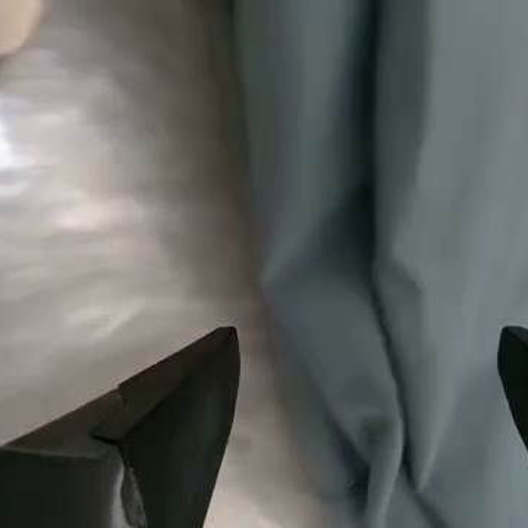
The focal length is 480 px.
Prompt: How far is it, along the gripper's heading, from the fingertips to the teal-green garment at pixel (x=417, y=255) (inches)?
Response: 1.3 in

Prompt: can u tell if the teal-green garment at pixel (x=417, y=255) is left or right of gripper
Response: right

